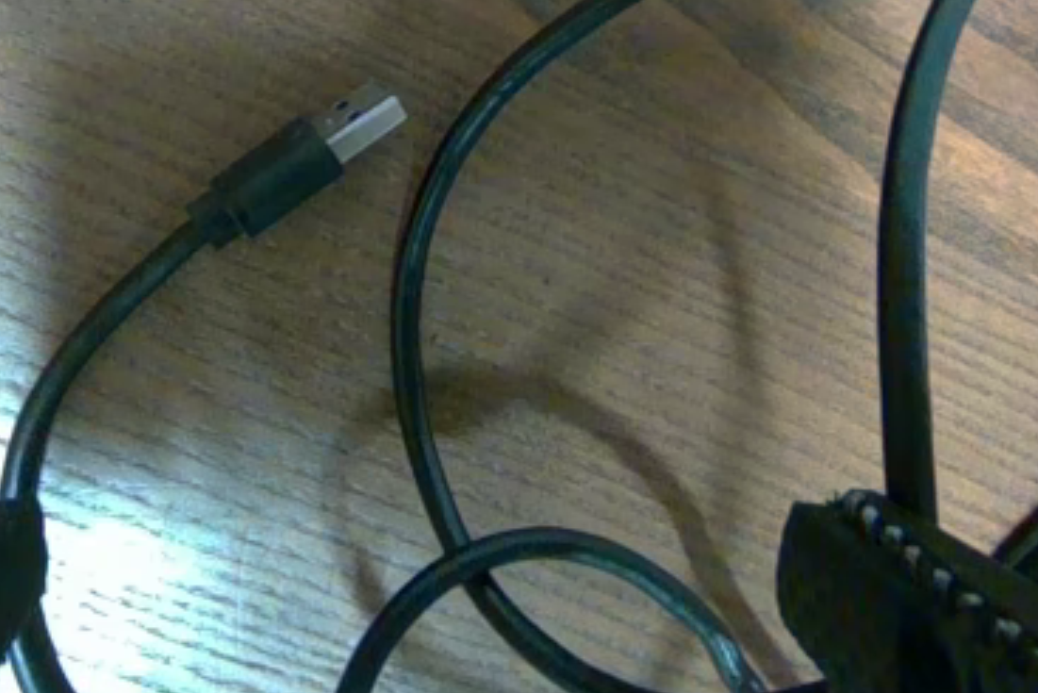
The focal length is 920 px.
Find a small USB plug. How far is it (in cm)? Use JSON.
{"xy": [304, 156], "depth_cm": 14.4}
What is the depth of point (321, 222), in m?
0.148
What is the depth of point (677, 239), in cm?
15.9
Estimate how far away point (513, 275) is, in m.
0.154
